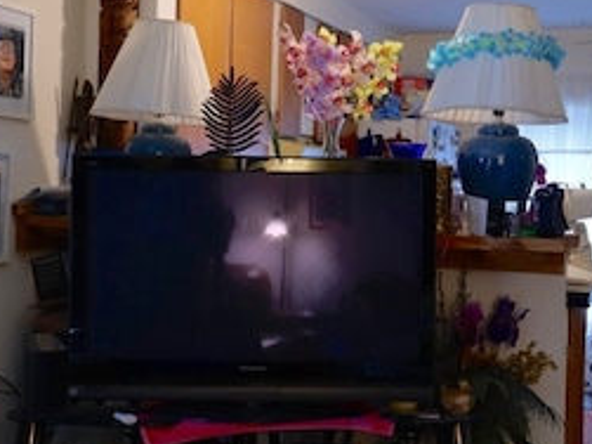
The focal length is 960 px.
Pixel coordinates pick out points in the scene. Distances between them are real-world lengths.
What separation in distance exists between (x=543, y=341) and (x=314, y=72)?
3.37ft

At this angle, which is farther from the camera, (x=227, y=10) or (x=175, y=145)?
(x=227, y=10)

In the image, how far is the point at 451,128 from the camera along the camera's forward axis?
6.10m

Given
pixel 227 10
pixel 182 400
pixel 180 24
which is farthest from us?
pixel 227 10

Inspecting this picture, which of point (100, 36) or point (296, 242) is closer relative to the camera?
point (296, 242)

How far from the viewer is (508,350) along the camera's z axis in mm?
2860

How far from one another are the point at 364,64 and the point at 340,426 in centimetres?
103

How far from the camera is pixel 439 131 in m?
6.01

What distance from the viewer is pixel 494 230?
111 inches

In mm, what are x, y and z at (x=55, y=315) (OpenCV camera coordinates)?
(-798, 308, 3167)

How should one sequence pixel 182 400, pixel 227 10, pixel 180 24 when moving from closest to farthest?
pixel 182 400 → pixel 180 24 → pixel 227 10

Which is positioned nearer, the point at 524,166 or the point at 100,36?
the point at 524,166

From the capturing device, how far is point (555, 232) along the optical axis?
2.79 meters

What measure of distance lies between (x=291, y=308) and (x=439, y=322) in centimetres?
60

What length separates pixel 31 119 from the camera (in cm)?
319

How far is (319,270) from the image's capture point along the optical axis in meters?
2.46

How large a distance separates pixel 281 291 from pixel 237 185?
30cm

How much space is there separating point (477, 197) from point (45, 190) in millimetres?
1419

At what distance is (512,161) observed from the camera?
273 centimetres

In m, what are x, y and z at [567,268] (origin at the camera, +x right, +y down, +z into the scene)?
(0.80, 0.14, 2.87)

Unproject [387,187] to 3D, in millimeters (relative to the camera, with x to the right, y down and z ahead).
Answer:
(235, -88, 2470)

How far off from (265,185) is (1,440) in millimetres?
1359

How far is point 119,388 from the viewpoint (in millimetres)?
2417
